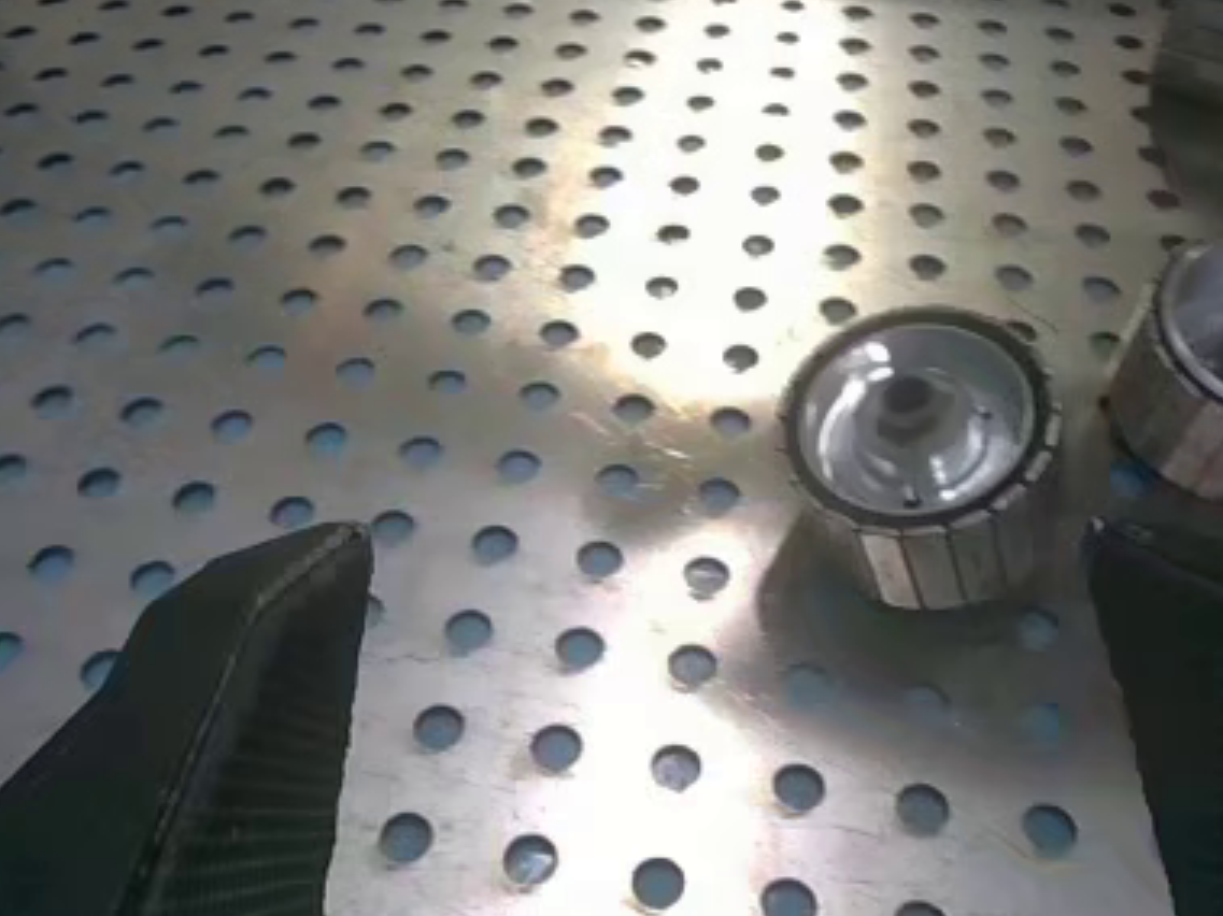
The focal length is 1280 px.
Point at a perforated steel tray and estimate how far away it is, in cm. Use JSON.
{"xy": [95, 188], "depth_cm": 23.8}
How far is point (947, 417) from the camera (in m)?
0.165
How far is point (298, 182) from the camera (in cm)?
24.0
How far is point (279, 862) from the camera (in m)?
0.080
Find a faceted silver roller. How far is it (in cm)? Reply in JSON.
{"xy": [921, 420], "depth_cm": 16.6}
